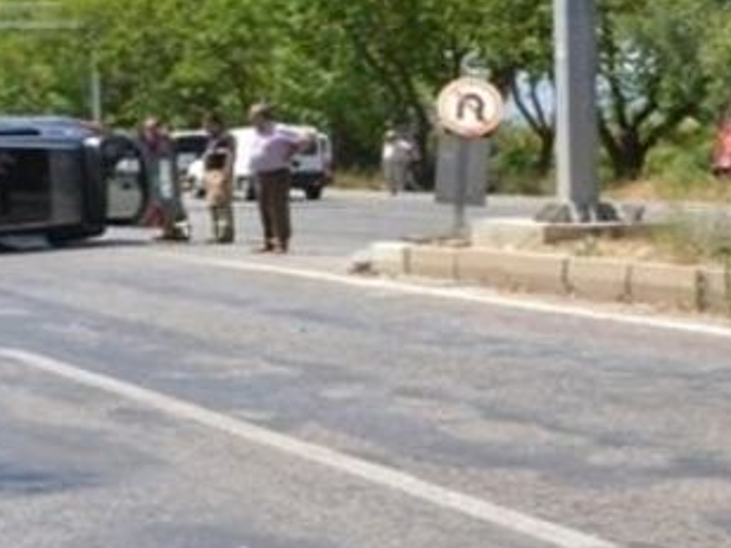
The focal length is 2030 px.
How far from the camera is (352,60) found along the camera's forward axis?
54.6 meters

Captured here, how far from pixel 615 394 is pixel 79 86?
66413mm

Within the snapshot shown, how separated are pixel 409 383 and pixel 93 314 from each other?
5085mm

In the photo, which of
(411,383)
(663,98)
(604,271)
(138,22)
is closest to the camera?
(411,383)

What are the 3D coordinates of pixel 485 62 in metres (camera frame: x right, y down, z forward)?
(3.17, -5.59, 54.12)

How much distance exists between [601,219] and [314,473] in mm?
8815

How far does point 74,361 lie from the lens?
40.7 ft

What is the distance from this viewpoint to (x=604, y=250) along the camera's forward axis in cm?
1574

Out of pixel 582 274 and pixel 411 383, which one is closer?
pixel 411 383

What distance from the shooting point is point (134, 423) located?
9764 mm

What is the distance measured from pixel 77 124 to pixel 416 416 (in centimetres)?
1651

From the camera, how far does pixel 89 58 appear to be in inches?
2812

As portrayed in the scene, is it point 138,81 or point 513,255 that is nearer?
point 513,255

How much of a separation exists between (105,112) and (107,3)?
5.00 meters

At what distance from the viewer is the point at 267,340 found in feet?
43.7

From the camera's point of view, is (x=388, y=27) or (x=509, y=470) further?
(x=388, y=27)

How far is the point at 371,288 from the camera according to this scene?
16870 millimetres

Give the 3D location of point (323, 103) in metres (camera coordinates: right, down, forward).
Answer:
(-1.15, -4.74, 56.42)

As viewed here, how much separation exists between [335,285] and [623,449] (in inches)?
344

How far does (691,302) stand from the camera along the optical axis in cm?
1398

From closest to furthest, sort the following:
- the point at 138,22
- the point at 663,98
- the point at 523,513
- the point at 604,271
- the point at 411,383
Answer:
the point at 523,513, the point at 411,383, the point at 604,271, the point at 663,98, the point at 138,22

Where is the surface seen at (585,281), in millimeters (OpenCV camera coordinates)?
(1618, 52, 15179)

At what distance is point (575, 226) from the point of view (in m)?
16.5
